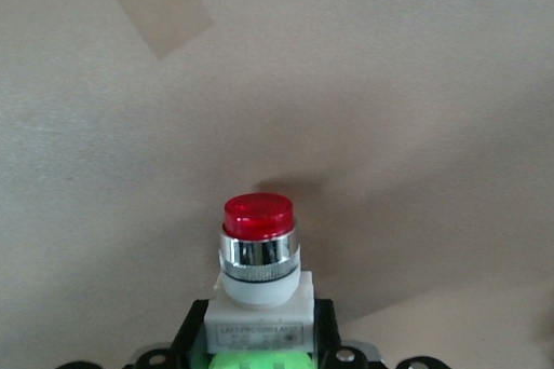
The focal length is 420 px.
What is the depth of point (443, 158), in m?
0.150
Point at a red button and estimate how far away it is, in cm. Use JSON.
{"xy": [254, 215], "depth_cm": 13.3}
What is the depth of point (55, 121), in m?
0.150
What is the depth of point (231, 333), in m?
0.138
